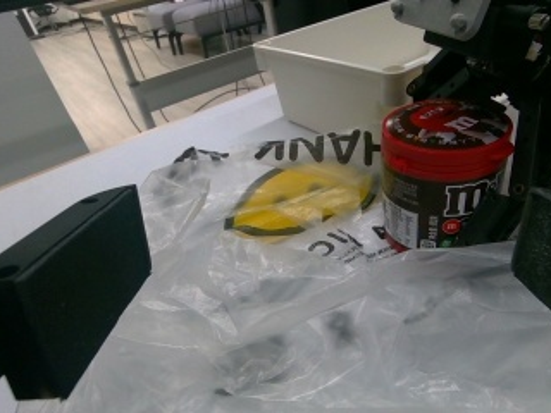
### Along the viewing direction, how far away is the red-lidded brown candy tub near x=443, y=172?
Approx. 16.9 cm

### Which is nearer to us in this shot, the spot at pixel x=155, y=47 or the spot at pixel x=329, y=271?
The spot at pixel x=329, y=271

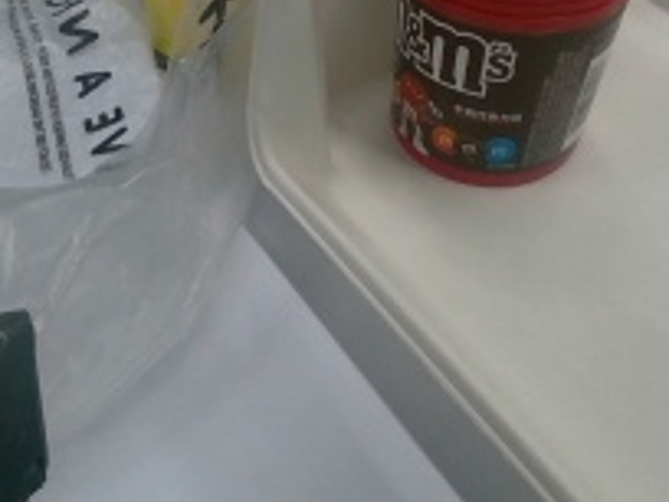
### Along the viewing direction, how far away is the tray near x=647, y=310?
Approx. 20.3 cm

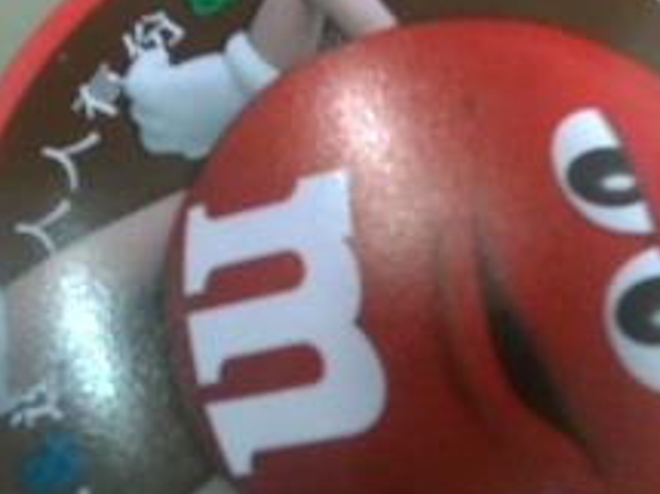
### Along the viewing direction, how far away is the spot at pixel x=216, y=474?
Approx. 3.3 cm

